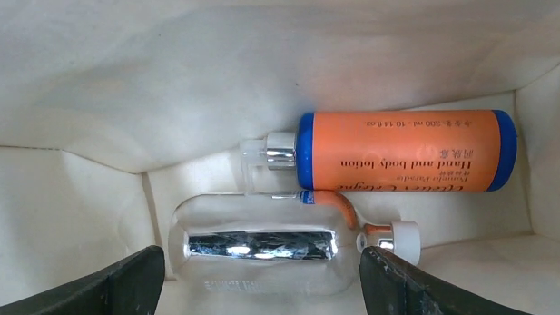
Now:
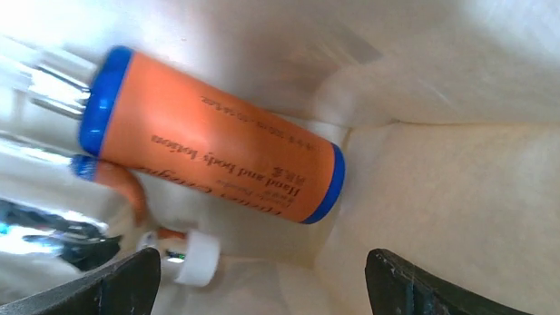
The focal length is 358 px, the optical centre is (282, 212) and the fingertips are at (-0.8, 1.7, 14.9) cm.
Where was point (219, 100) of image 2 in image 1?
[379, 119]
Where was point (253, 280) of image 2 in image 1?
[465, 258]
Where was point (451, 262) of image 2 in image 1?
out of view
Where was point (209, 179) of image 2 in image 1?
[390, 178]
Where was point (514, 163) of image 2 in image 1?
out of view
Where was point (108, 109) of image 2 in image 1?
[309, 156]
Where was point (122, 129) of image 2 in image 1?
[320, 165]
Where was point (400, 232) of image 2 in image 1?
out of view
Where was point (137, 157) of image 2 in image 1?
[335, 180]
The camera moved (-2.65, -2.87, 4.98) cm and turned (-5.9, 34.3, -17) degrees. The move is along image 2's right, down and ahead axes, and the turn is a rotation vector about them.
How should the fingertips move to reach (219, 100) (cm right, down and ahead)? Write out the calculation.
Same point in image 1: (379, 119)
Lens distortion: small
Without the rotation = (379, 119) rotated by (5.9, -34.3, 17) degrees = (191, 79)
Parallax in x = 191 − 219 = -28 px
Pixels from centre = 191 − 282 = -91 px
Depth = (focal length × move right − pixels from centre × move ahead) ÷ parallax = (358 × (-2.65) − (-91) × 4.98) ÷ (-28) = (-948.7 − (-453.18)) ÷ (-28) = -495.52 ÷ (-28) = 17.7 cm
Right of the camera = (x − centre x) × depth ÷ focal length = (219 − 282) × 17.7 ÷ 358 = -3.1 cm
Down from the camera = (y − centre y) × depth ÷ focal length = (100 − 212) × 17.7 ÷ 358 = -5.5 cm
From the fingertips = (right, down, depth) − fingertips = (-3.1, -5.5, 17.7) − (-0.8, 1.7, 14.9) = (-2.3, -7.2, 2.8) cm
Would the fingertips close on that exact spot? no
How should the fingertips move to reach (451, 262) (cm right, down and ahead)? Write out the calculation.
Same point in image 1: out of view, so can't triangulate
Estimated depth ≈ 16.2 cm
Right of the camera = (x − centre x) × depth ÷ focal length = (451 − 282) × 16.2 ÷ 358 = 7.6 cm
Down from the camera = (y − centre y) × depth ÷ focal length = (262 − 212) × 16.2 ÷ 358 = 2.3 cm
From the fingertips = (right, down, depth) − fingertips = (7.6, 2.3, 16.2) − (-0.8, 1.7, 14.9) = (8.4, 0.6, 1.3) cm
Would the fingertips close on that exact spot? no
